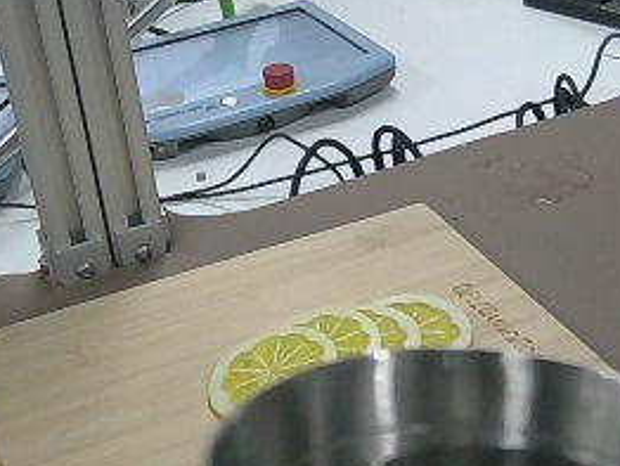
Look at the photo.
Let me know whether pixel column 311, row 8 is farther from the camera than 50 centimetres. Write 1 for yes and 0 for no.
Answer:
1
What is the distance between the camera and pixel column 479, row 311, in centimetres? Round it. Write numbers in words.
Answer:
fifty-two centimetres
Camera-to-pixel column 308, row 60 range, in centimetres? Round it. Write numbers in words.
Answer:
one hundred five centimetres
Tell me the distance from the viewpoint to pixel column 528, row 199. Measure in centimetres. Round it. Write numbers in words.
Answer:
sixty-four centimetres
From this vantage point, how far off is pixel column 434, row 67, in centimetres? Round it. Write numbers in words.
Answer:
one hundred eight centimetres
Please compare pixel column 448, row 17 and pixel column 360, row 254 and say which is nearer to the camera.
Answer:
pixel column 360, row 254
